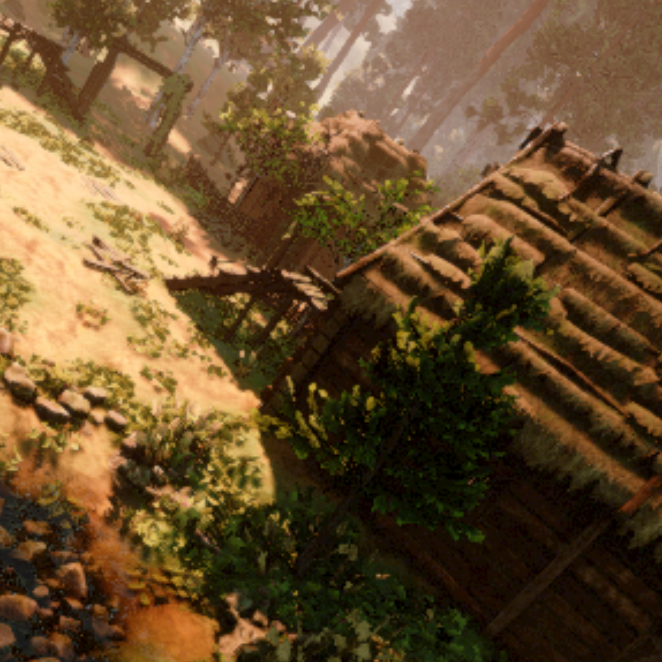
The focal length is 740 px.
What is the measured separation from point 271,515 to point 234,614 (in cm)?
233

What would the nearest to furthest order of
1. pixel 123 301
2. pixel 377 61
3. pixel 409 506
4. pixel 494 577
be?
pixel 409 506
pixel 494 577
pixel 123 301
pixel 377 61

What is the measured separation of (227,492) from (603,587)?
636 centimetres

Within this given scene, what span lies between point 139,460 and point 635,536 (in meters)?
8.01

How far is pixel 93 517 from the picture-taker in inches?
442

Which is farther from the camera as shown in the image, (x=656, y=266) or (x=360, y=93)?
(x=360, y=93)

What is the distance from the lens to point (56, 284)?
1513 centimetres

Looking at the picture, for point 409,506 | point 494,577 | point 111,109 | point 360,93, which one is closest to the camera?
point 409,506

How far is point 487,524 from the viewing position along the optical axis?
44.0 feet

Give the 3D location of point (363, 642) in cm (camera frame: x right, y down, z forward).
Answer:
(44, 492, 1151)

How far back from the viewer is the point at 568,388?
13.2m

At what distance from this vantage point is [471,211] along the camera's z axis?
15.9 meters

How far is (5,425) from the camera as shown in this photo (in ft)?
36.2

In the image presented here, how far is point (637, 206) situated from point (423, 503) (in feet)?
27.6

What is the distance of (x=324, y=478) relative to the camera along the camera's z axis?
14.7m

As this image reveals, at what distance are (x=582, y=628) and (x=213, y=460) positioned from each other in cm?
680

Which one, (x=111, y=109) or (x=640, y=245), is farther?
(x=111, y=109)

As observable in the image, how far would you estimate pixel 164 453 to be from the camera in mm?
12310

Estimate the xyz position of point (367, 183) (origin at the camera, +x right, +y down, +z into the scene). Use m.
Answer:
(1.22, -5.87, 31.08)

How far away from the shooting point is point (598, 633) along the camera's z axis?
12.6m

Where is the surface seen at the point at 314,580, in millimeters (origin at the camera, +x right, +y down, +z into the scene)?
(-345, 4306, 12508)

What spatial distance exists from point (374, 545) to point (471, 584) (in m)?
1.82
